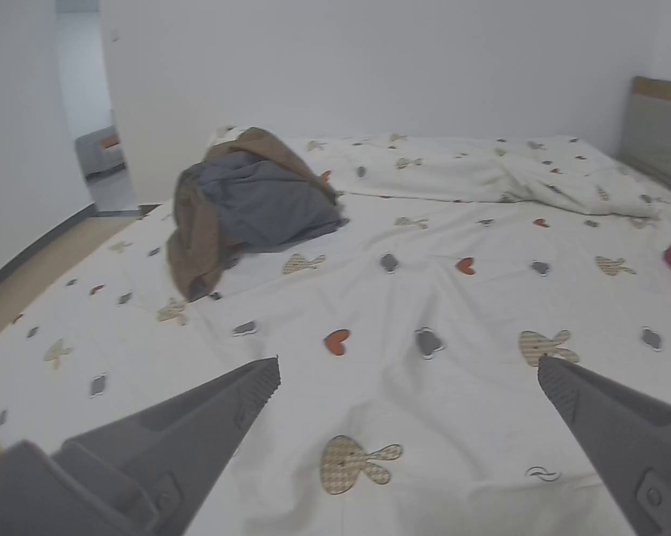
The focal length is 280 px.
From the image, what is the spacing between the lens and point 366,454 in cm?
25.2

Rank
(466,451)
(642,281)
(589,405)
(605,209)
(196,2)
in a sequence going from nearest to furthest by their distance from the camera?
(589,405) < (466,451) < (642,281) < (605,209) < (196,2)

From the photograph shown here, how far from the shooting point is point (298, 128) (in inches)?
48.33

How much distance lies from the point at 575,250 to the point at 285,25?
1.368m

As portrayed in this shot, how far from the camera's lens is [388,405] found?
0.935 ft

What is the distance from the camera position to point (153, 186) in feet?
5.502

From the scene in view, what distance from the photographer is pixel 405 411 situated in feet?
0.912

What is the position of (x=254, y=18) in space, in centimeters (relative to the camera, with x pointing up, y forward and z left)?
(108.8, 96.7, 43.9)

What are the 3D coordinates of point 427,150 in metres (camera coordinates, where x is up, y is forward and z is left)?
(0.437, 0.933, -0.331)

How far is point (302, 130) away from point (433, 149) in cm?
63.9

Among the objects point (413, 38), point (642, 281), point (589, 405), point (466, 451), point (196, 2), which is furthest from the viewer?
point (196, 2)

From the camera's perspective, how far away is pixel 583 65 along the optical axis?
682 millimetres

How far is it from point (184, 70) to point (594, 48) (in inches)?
78.93

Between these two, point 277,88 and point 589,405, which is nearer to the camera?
point 589,405

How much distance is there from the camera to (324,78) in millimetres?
1060

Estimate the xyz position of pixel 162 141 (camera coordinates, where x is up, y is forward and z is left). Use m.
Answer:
(0.692, 1.464, 1.062)

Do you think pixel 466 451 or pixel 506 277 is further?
pixel 506 277

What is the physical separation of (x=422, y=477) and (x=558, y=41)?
146.9 cm

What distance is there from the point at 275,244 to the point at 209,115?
113.1 cm

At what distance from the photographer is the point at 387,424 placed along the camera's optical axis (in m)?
0.271

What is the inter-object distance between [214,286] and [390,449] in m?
0.425

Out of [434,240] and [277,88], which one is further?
[277,88]

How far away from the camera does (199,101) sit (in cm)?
127.0
